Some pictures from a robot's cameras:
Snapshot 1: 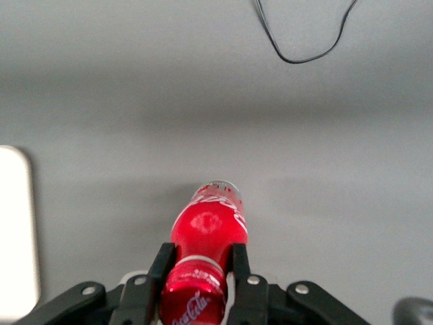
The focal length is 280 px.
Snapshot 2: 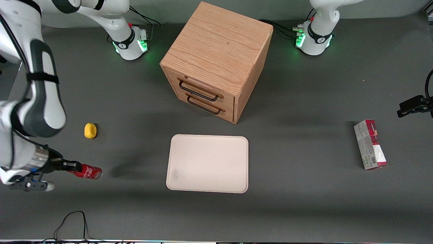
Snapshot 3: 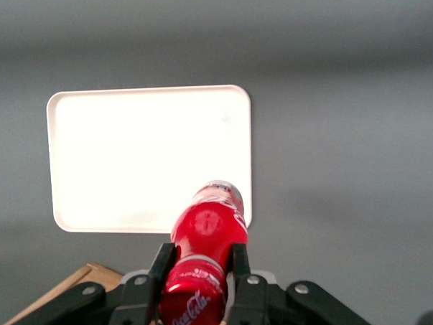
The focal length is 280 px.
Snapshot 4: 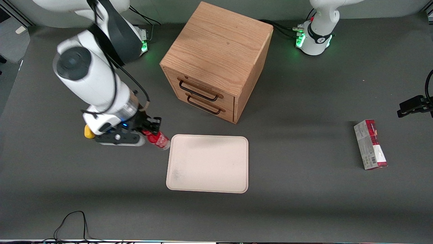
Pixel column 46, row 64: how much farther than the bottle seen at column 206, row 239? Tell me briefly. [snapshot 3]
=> Looks like 14.4 in.
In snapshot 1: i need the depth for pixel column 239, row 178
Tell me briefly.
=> Somewhere near 15.9 in.
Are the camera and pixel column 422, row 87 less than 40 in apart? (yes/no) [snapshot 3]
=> yes
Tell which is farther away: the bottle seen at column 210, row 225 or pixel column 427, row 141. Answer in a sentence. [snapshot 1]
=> Pixel column 427, row 141, it's more distant.
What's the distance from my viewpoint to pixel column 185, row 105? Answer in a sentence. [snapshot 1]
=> Its depth is about 15.6 in.
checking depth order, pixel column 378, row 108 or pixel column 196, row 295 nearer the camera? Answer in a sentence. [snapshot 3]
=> Pixel column 196, row 295 is closer.
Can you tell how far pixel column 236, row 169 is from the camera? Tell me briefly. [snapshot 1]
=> About 15.8 in from the camera.
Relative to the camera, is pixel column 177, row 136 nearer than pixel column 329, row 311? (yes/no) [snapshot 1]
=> no
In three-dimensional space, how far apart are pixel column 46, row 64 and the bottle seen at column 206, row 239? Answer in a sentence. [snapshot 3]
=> That's roughly 20.7 in.
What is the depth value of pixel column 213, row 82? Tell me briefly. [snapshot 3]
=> Maybe 19.2 in.
